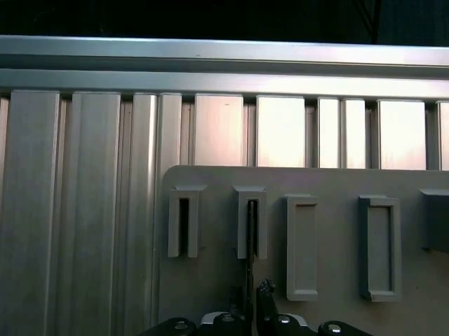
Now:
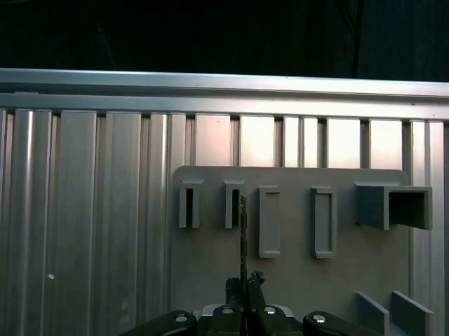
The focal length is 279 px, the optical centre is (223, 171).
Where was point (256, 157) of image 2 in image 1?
[280, 153]
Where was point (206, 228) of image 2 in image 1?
[209, 254]
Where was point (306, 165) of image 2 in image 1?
[349, 166]
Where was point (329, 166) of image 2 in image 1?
[382, 167]
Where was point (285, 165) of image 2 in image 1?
[321, 165]
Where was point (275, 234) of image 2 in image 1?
[309, 264]
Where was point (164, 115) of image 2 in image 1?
[152, 97]
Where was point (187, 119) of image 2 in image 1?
[184, 102]
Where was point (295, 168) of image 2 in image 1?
[335, 169]
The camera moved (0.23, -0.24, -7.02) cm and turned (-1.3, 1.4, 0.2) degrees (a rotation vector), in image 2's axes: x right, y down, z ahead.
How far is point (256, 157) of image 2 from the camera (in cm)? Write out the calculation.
In image 1: (280, 153)
Lens distortion: small
Without the rotation = (280, 153) rotated by (1.3, -1.4, -0.2) degrees = (273, 147)
Parallax in x = 273 - 256 = 17 px
Pixels from centre = 273 - 223 = 50 px
Depth = (focal length * move right - pixels from centre * move ahead) / parallax = (279 * 0.23 - 50 * (-7.02)) / 17 = (64.17 - (-351)) / 17 = 415.17 / 17 = 24.4 cm
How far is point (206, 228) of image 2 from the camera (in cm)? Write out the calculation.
In image 1: (209, 254)
Lens distortion: small
Without the rotation = (209, 254) rotated by (1.3, -1.4, -0.2) degrees = (203, 247)
Parallax in y = 247 - 228 = 19 px
Pixels from centre = 247 - 171 = 76 px
Depth = (focal length * move down - pixels from centre * move ahead) / parallax = (279 * (-0.24) - 76 * (-7.02)) / 19 = (-66.96 - (-533.52)) / 19 = 466.56 / 19 = 24.6 cm
